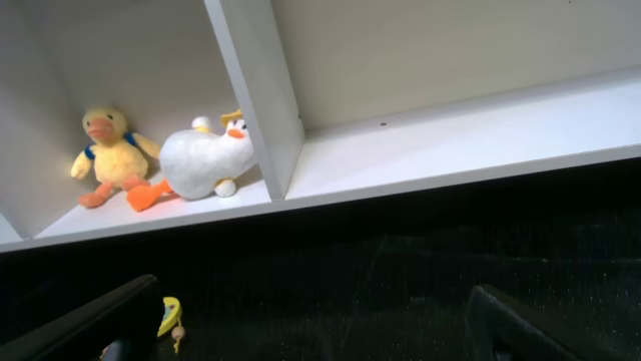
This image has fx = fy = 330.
estimated depth of the white duck plush @ 205,159 - 34.1cm
range to the yellow rattle drum @ 171,316 - 32.9cm
nearest to cam (pixel 218,33|the yellow duck plush @ 108,151) - pixel 218,33
more distant: pixel 118,101 or pixel 31,220 - pixel 118,101
farther from camera (pixel 308,113 vs pixel 428,134) - pixel 308,113
